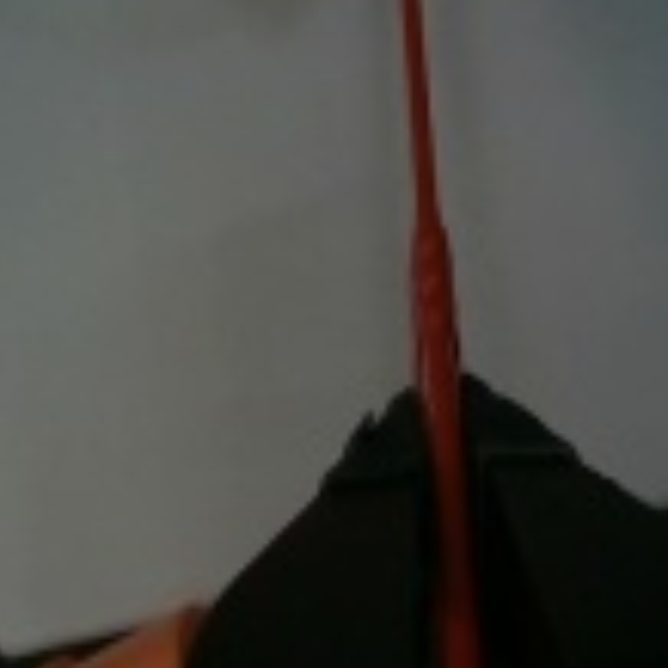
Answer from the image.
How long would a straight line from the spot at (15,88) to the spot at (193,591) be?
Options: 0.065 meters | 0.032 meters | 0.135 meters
0.135 meters

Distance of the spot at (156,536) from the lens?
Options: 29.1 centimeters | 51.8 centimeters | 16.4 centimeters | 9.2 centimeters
29.1 centimeters

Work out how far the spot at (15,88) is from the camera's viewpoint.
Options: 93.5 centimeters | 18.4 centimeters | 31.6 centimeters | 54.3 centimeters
31.6 centimeters

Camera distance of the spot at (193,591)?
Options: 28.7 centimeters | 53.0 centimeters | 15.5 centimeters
28.7 centimeters

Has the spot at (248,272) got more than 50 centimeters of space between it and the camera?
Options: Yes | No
No

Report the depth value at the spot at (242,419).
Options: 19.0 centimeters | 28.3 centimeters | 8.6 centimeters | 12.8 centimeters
28.3 centimeters

